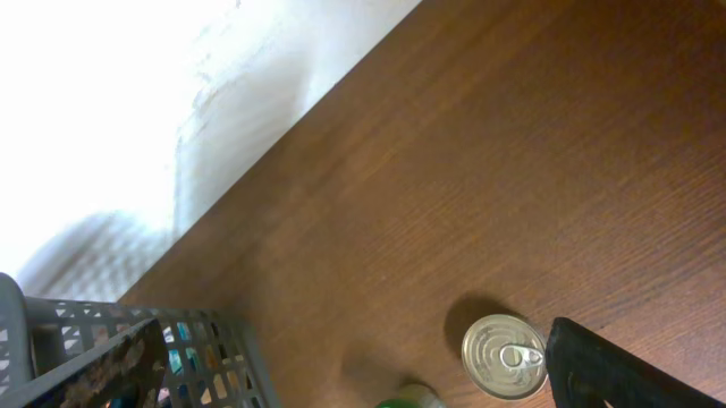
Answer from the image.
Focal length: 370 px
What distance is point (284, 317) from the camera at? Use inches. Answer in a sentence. Measured from the camera, point (284, 317) is 19.4 in away.
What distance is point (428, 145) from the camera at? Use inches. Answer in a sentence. Measured from the camera, point (428, 145) is 17.3 in away.
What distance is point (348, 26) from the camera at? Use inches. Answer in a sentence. Measured from the camera, point (348, 26) is 17.9 in away.
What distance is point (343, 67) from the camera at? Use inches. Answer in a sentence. Measured from the camera, point (343, 67) is 19.9 in away.
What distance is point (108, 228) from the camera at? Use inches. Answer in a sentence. Measured from the camera, point (108, 228) is 20.2 in away.
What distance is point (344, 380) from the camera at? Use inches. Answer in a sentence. Measured from the camera, point (344, 380) is 17.2 in away.
